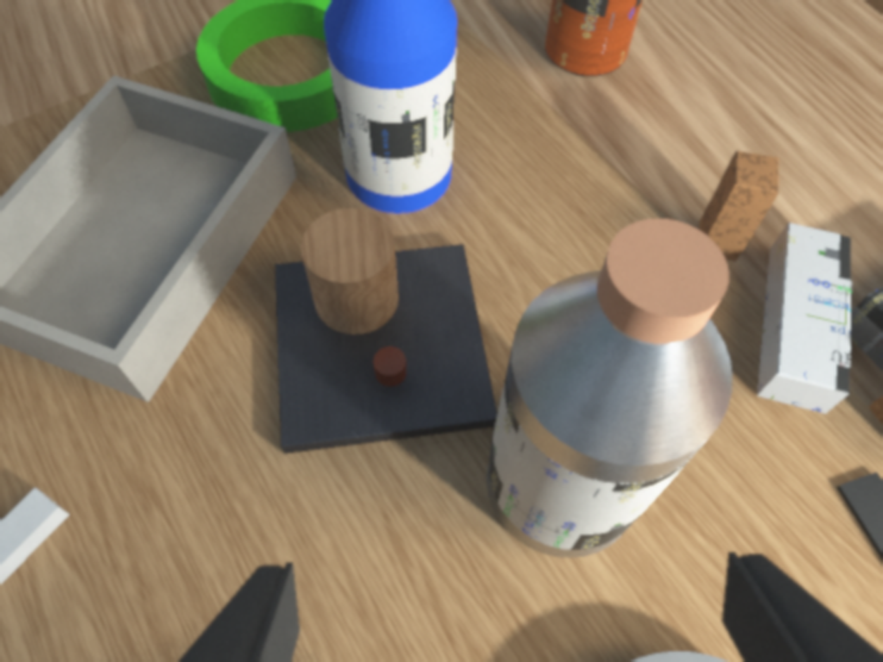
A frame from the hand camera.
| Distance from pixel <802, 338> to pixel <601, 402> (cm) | 18.3 |
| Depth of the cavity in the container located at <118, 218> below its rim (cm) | 3.2 |
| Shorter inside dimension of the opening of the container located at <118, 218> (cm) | 9.4 |
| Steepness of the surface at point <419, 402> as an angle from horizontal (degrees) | 0 |
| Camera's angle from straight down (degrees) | 30 |
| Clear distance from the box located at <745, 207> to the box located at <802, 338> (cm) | 1.7 |
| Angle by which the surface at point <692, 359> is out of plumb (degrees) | 32 |
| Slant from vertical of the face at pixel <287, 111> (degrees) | 0 |
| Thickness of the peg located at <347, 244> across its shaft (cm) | 4.1 |
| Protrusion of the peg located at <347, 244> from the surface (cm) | 4.4 |
